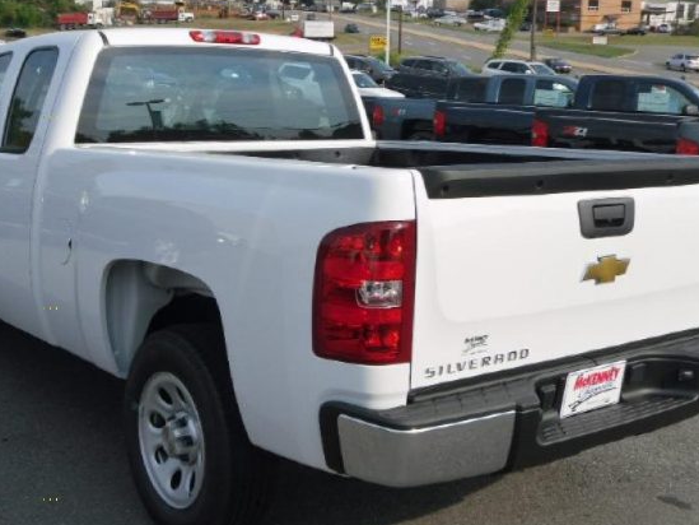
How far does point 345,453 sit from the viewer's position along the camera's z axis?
9.41 feet

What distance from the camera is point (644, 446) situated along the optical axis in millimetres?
4675

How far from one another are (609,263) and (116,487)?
7.35 feet

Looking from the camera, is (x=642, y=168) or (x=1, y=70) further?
(x=1, y=70)

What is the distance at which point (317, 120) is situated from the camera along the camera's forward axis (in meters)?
5.07

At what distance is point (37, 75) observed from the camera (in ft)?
15.0

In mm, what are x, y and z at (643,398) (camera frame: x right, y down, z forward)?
(1067, 492, 3500)

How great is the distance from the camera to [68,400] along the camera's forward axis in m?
5.05

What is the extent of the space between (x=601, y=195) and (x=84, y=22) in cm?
437

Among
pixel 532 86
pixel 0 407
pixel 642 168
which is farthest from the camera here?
pixel 532 86

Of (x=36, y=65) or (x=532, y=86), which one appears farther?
(x=532, y=86)

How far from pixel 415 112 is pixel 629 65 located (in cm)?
5723

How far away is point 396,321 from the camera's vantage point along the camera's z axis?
2.82 meters

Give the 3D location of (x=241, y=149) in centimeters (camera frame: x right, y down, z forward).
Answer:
(-54, -56, 467)

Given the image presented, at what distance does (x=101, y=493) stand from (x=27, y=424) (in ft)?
3.10

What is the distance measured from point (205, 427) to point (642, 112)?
10.1m

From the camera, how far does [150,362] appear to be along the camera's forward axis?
140 inches

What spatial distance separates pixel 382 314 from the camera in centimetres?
281

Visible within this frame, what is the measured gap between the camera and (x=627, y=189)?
3.33m

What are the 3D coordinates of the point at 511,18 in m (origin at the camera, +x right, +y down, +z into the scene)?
(6.98, -10.55, 40.96)

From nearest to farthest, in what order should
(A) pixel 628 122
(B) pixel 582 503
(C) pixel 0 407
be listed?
(B) pixel 582 503, (C) pixel 0 407, (A) pixel 628 122

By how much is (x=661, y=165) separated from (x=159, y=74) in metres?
2.34
